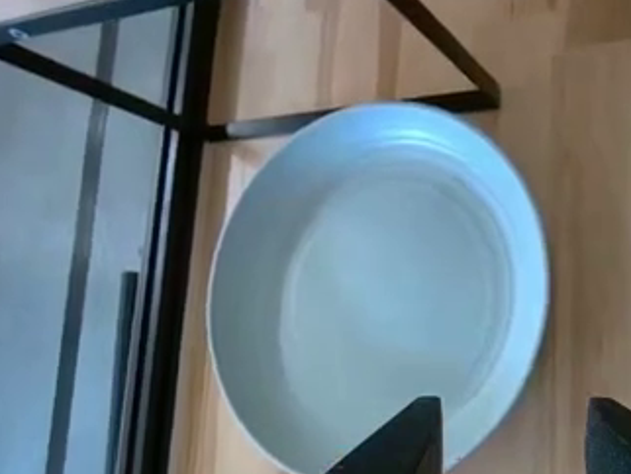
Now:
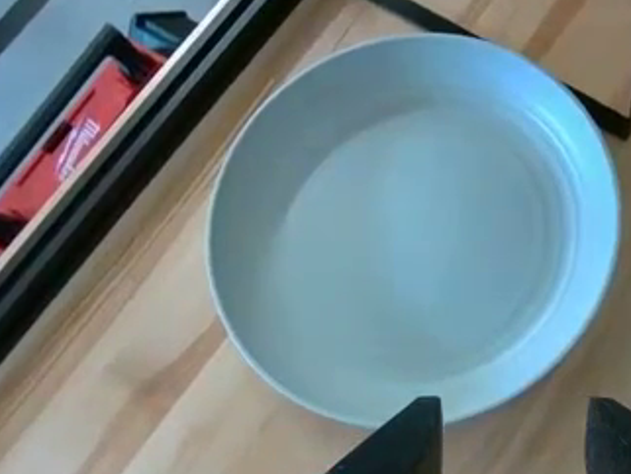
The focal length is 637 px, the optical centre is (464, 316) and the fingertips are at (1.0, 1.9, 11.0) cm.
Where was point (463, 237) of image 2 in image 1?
[422, 275]
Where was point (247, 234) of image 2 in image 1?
[257, 371]
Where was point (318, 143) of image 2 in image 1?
[274, 264]
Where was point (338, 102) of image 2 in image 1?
[266, 229]
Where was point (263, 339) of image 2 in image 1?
[312, 454]
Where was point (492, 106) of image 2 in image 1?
[383, 155]
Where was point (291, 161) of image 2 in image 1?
[262, 292]
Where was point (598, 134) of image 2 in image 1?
[467, 123]
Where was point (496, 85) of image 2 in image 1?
[374, 137]
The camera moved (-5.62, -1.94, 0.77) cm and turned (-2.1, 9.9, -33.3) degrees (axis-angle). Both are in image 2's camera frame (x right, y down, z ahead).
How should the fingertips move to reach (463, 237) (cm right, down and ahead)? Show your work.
In image 1: (422, 275)
Lens distortion: small
Without the rotation = (422, 275) rotated by (2.1, -9.9, 33.3) degrees = (352, 203)
Disparity in x = 352 - 463 = -111 px
Pixels from centre = 352 - 464 = -112 px
Depth = (focal length * move right - pixels from centre * move ahead) / disparity = (637 * (-5.62) - (-112) * 0.77) / (-111) = (-3579.94 - (-86.24)) / (-111) = -3493.7 / (-111) = 31.5 cm
Right of the camera = (x - centre x) * depth / focal length = (463 - 464) * 31.5 / 637 = 0.0 cm
Down from the camera = (y - centre y) * depth / focal length = (237 - 316) * 31.5 / 637 = -3.9 cm
Offset = (right, down, depth) - fingertips = (0.0, -3.9, 31.5) - (1.0, 1.9, 11.0) = (-1.0, -5.8, 20.5) cm
Would the fingertips close on that exact spot? no
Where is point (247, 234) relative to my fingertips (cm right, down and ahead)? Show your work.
In image 1: (257, 371)
Lens distortion: small
Without the rotation = (257, 371) rotated by (2.1, -9.9, 33.3) degrees = (144, 187)
Disparity in x = 144 - 247 = -103 px
Pixels from centre = 144 - 464 = -320 px
Depth = (focal length * move right - pixels from centre * move ahead) / disparity = (637 * (-5.62) - (-320) * 0.77) / (-103) = (-3579.94 - (-246.4)) / (-103) = -3333.54 / (-103) = 32.4 cm
Right of the camera = (x - centre x) * depth / focal length = (247 - 464) * 32.4 / 637 = -11.0 cm
Down from the camera = (y - centre y) * depth / focal length = (234 - 316) * 32.4 / 637 = -4.2 cm
Offset = (right, down, depth) - fingertips = (-11.0, -4.2, 32.4) - (1.0, 1.9, 11.0) = (-12.0, -6.1, 21.4) cm
Would the fingertips close on that exact spot? no
